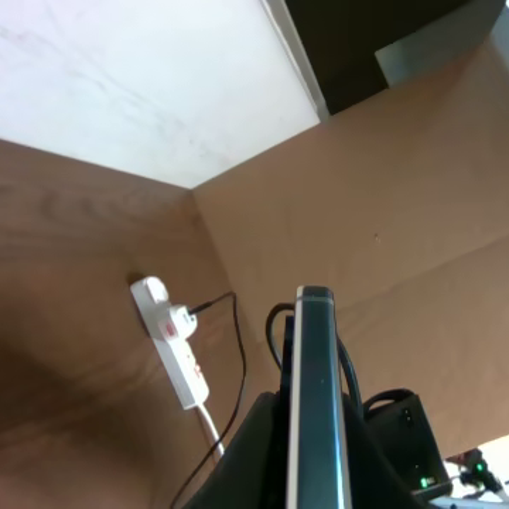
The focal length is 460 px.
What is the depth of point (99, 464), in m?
0.483
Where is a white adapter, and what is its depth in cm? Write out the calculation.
Pixel: (168, 320)
Endpoints: (149, 277), (206, 399)
Span in pixels = sqrt((206 - 149)^2 + (399 - 277)^2) = 135 px
Physical span ≈ 20.5 cm
Depth = focal length * physical span / span in pixels = 460 * 20.5 / 135 = 69.9 cm
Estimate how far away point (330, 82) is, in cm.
103.3
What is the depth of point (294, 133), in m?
1.053
